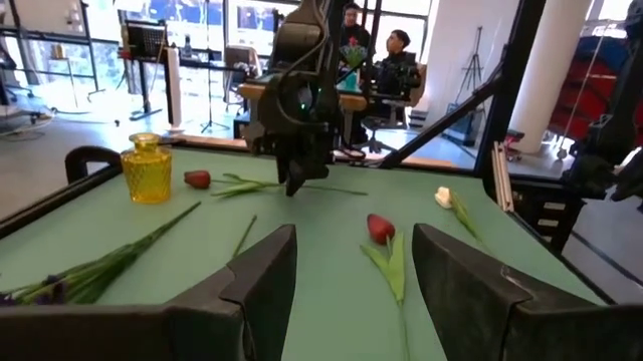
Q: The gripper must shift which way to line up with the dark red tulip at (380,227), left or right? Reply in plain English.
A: To reach the dark red tulip at (380,227), the hand has to go right.
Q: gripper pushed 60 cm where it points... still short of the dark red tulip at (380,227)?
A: No.
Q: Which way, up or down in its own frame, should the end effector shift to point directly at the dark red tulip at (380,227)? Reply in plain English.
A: In gripper coordinates, pointing straight at the dark red tulip at (380,227) requires the gripper to move down.
